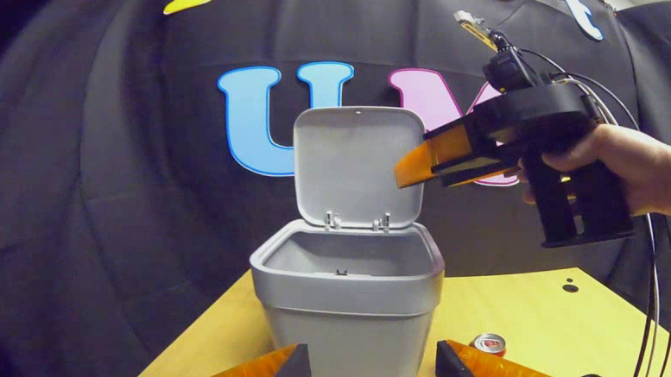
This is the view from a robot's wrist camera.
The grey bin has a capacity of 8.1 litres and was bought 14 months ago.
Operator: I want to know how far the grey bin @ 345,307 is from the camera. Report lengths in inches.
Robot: 9.6 in
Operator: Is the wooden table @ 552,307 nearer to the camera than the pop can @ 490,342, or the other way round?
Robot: the pop can
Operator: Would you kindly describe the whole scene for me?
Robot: A grey bin with its lid open stands on a light wooden table, with a small can nearby. On the right, a hand holds a black and orange gripper device with cables attached. Behind it all hangs a dark cloth with large blue and pink letters on it.
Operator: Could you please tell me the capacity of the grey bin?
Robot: 8.1 litres
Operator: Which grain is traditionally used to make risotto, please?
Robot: Short-grain rice, such as arborio
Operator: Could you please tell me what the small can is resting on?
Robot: The small can is resting on the light wooden table.
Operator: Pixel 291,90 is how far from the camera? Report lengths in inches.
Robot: 24.4 in
